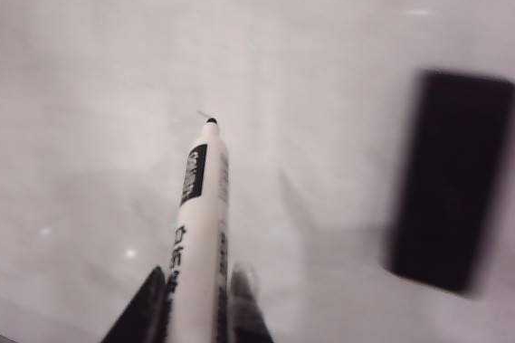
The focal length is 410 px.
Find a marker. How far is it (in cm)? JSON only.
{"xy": [198, 207], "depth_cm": 11.6}
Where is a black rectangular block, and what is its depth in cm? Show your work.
Location: (452, 189)
Opposite edges: (426, 284), (471, 74)
Span in pixels = √((471 - 426)² + (284 - 74)²) = 215 px
True span ≈ 12.6 cm
Depth = focal length · true span / span in pixels = 410 · 12.6 / 215 = 24.0 cm
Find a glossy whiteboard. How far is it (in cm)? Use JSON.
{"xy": [117, 44], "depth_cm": 32.7}
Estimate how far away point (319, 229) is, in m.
0.29
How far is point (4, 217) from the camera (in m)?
0.43
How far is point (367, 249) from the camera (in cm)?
28.3
